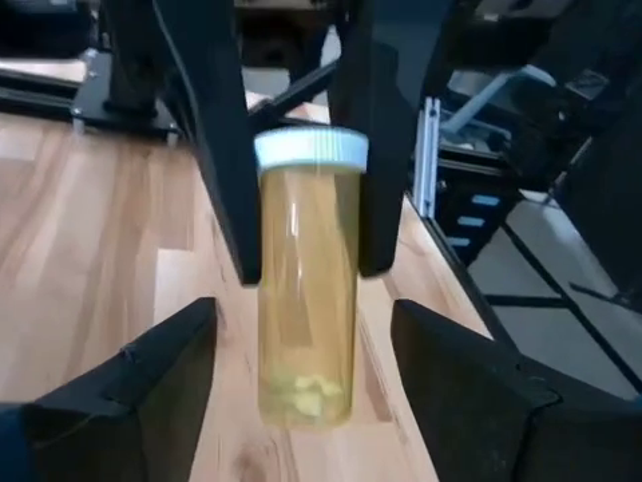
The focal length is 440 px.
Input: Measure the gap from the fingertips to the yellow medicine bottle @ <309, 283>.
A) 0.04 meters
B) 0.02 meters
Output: B)
